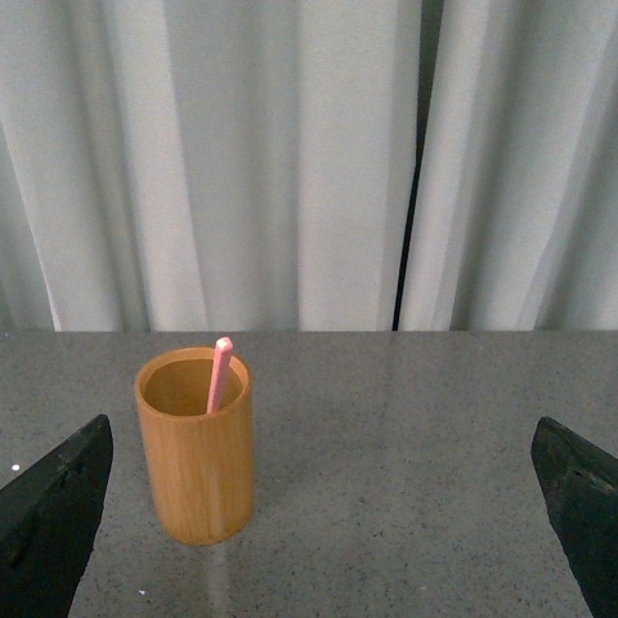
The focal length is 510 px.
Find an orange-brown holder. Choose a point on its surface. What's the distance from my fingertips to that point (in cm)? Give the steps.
Where the fingertips would meet: at (311, 430), depth: about 10.0 cm
Orange-brown holder: at (197, 451), depth: about 34.2 cm
Ahead = object depth - fingertip depth = 34.2 - 10.0 = 24.2 cm
Right of the fingertips: about -5.7 cm
Down from the fingertips: about 6.8 cm
Straight-line distance = sqrt(ahead^2 + right^2 + down^2) = sqrt(24.2^2 + (-5.7)^2 + 6.8^2) = 25.8 cm
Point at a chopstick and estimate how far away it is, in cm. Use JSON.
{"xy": [218, 372], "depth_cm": 28.8}
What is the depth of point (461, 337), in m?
0.644
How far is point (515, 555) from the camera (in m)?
0.381
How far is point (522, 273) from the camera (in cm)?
62.1
